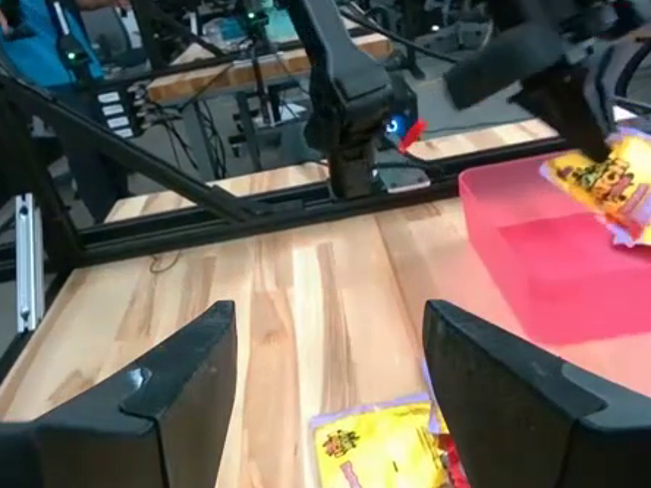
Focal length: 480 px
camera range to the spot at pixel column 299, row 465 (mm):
307
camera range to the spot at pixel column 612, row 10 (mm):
335
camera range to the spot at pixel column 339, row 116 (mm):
489
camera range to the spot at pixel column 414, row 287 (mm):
441
